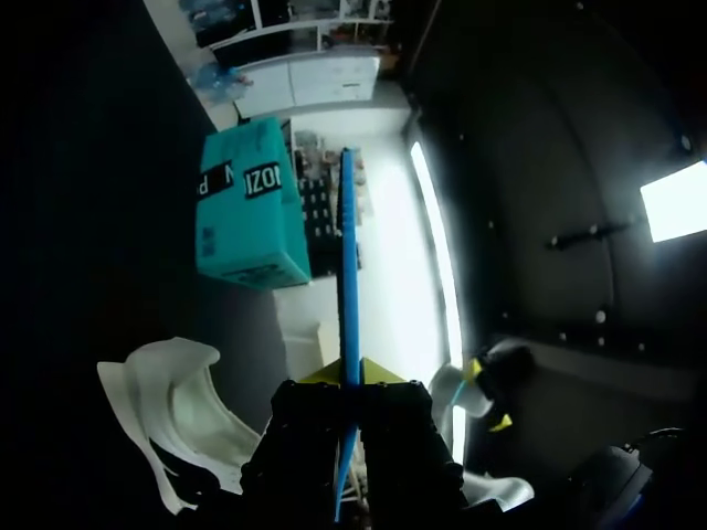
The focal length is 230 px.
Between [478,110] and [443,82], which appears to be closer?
[478,110]

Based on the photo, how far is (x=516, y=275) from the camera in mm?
2477

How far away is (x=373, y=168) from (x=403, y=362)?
2.93m

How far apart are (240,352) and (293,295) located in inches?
104.15

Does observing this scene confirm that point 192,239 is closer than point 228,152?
Yes

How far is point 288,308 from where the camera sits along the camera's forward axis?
2.99m

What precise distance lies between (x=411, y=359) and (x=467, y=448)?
2.08m

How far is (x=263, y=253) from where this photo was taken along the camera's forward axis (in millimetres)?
323

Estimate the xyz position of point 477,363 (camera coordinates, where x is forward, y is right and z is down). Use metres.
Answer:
(0.296, 0.185, 0.139)

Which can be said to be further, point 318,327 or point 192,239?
point 318,327

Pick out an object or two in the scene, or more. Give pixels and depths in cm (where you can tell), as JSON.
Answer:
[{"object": "insole", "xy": [348, 253]}, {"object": "shoe", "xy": [182, 402], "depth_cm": 12.9}]

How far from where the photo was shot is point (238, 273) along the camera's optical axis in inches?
15.09

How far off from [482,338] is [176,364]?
3.64m

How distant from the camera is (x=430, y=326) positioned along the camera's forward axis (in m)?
3.21

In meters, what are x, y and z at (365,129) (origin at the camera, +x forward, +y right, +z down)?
(3.302, 0.171, -2.298)

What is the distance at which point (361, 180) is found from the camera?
10.772 ft

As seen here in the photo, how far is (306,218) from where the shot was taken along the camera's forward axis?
2.78 meters

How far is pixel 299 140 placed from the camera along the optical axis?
3030 mm
